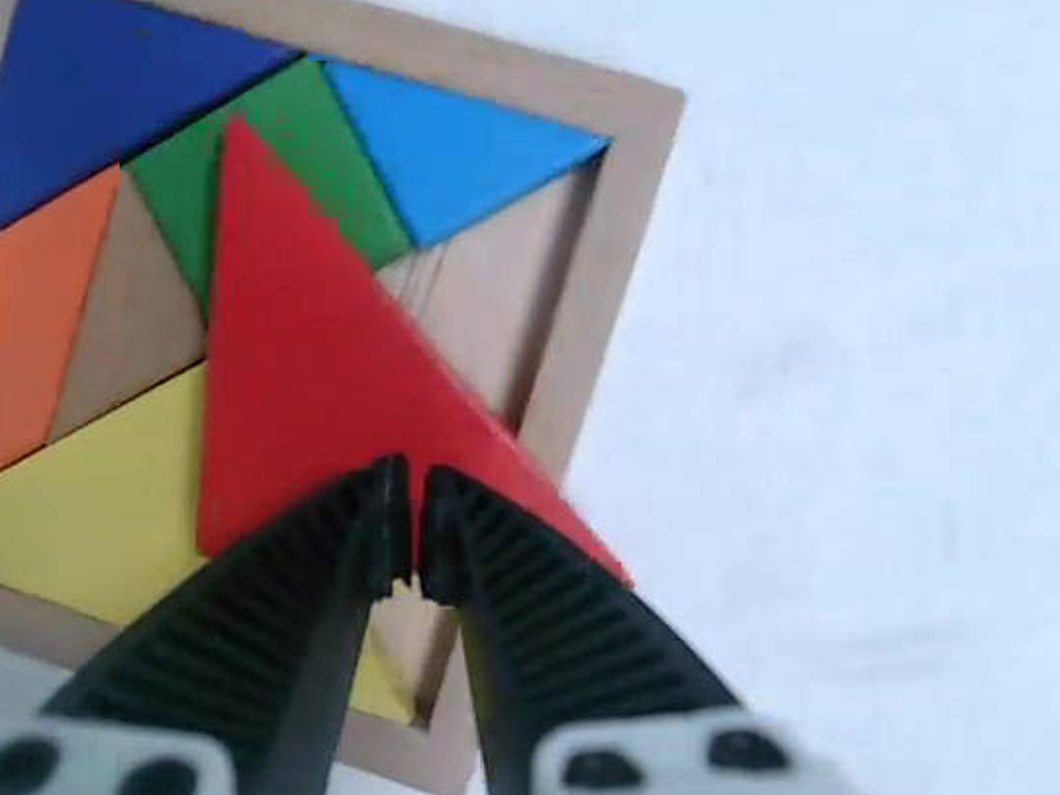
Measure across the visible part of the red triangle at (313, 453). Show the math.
Actual size ≈ 5.4 cm
Edges: (202, 547), (436, 350)
Apparent size = sqrt((436 - 202)^2 + (547 - 350)^2) = 306 px
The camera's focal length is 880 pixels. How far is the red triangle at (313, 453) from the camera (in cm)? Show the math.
Depth = focal length * actual size / apparent size = 880 * 5.4 / 306 = 15.5 cm
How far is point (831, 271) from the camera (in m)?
0.14
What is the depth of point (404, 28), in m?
0.14
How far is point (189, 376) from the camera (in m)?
0.15
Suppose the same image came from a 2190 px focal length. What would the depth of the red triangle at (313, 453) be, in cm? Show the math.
Depth = focal length * actual size / apparent size = 2190 * 5.4 / 306 = 38.6 cm
